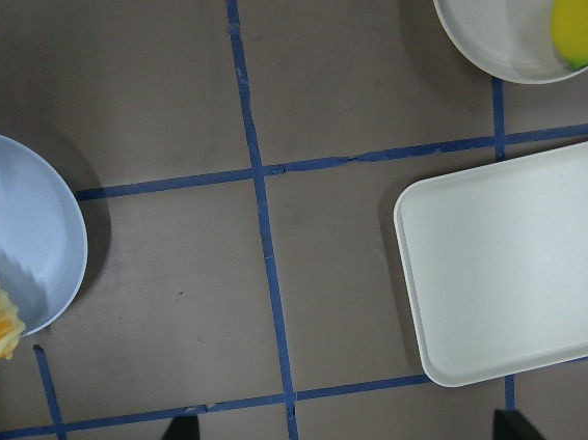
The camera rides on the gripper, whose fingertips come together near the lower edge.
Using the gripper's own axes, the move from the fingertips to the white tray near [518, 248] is 203 mm to the right, 28 mm up and 335 mm forward.
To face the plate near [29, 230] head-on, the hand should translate 284 mm to the left and 47 mm up.
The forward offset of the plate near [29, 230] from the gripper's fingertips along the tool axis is 313 mm.
